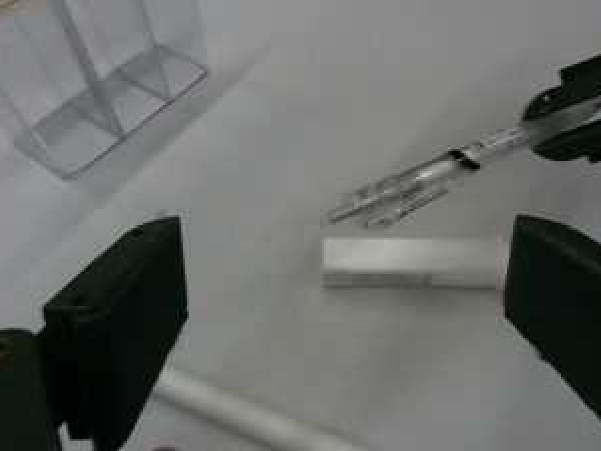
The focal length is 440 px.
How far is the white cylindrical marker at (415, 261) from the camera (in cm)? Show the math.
True size ~ 2.3 cm
Opposite edges: (415, 238), (415, 286)
Size in pixels = 286 - 238 = 48 px
Depth = focal length * true size / size in pixels = 440 * 2.3 / 48 = 21.1 cm
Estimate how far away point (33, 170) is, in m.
0.261
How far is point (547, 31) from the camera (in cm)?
35.6
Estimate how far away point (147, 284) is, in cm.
7.9
